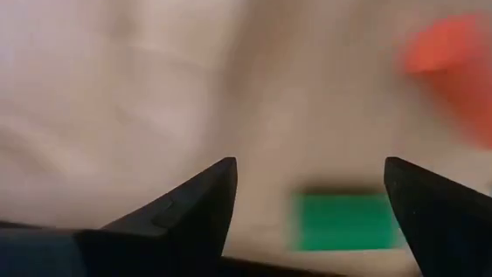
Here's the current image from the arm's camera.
[request] In this camera frame, is the red block at <468, 72> above or below where the gripper is pointing, i.e. should it move up or down?
[A] down
[B] up
[reply] B
[request] Work out where to send the fingers, relative to themselves, to reach the green block at <344, 219>.
[A] left 23 millimetres, up 44 millimetres, forward 27 millimetres
[B] right 23 millimetres, up 44 millimetres, forward 27 millimetres
[C] right 23 millimetres, down 44 millimetres, forward 27 millimetres
[D] left 23 millimetres, down 44 millimetres, forward 27 millimetres
[reply] C
[request] Depth reading at the red block at <468, 72>?
[A] 126 millimetres
[B] 209 millimetres
[reply] A
[request] State whether the red block at <468, 72> appears left or right of the gripper.
[A] right
[B] left
[reply] A
